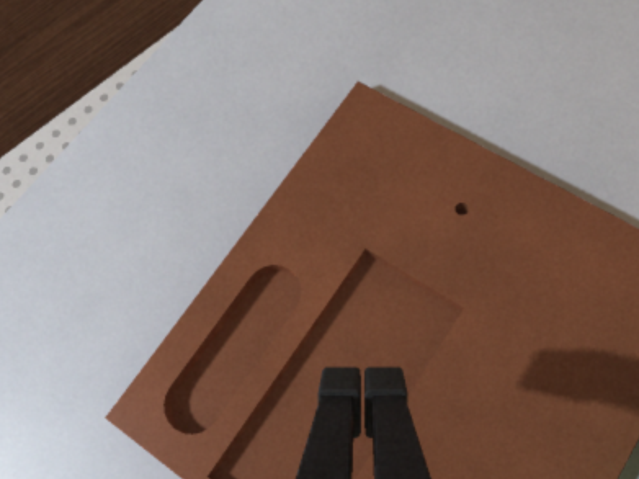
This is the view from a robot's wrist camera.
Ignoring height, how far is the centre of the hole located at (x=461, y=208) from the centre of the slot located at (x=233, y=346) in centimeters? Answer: 10.3 cm
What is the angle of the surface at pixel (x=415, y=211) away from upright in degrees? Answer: 90°
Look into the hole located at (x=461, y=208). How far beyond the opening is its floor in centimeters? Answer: 0.6 cm
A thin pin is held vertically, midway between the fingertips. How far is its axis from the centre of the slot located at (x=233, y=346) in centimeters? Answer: 5.7 cm
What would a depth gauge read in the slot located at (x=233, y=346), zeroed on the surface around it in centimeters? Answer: 0.7 cm
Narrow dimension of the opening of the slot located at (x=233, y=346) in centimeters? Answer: 2.3 cm
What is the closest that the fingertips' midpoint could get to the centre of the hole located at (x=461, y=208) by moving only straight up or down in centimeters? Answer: 8.3 cm
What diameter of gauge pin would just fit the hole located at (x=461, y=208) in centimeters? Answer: 0.5 cm
